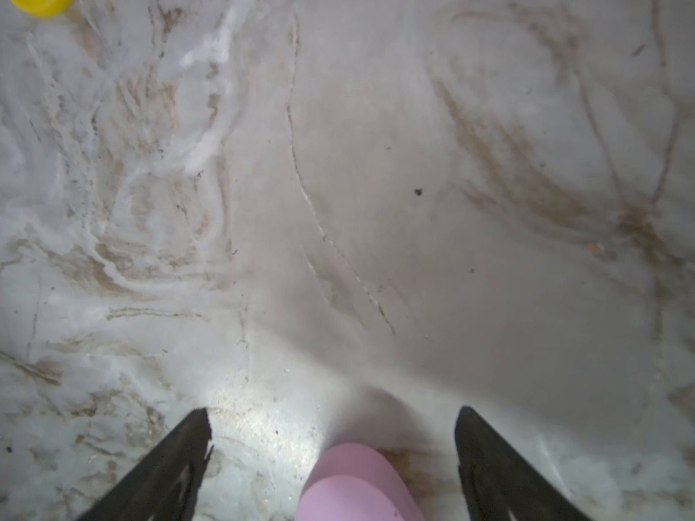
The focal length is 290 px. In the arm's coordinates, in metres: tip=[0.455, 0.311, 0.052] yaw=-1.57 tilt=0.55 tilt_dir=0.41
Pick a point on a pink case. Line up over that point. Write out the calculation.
Pink case: at (357, 484)
Spot straight below the gripper: (346, 387)
Gap right in the picture ≈ 0.008 m
Gap up in the picture ≈ -0.022 m
Picture right, in the arm's axes = (cos(yaw), sin(yaw)) = (cos(-1.57), sin(-1.57)) = (0.001, -1.000)
Picture up, in the arm's axes = (-sin(yaw), cos(yaw)) = (1.000, 0.001)
Move = gap right * picture right + gap up * picture up = 0.008 * (0.001, -1.000) + (-0.022) * (1.000, 0.001) = (-0.022, -0.008) m
Target = tip + move = (0.455, 0.311) + (-0.022, -0.008) = (0.433, 0.303) m
Distance to move = sqrt((-0.022)^2 + (-0.008)^2) = 0.023 m
Lined up to begin with (within 0.02 m)? 0.023 >= 0.02, so no
